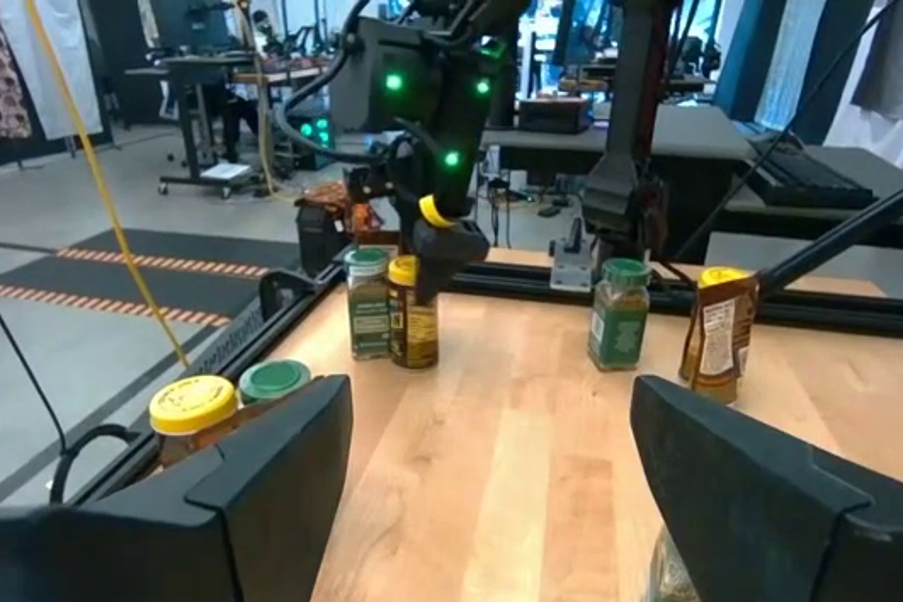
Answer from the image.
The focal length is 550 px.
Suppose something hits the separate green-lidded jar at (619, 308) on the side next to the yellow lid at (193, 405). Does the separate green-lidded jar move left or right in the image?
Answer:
right
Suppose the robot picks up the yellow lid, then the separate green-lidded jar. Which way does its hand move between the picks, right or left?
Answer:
right
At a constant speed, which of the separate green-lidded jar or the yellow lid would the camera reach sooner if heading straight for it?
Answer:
the yellow lid
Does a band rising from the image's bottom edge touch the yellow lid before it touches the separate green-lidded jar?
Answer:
yes
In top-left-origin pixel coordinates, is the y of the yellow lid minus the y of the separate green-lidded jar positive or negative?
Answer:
positive
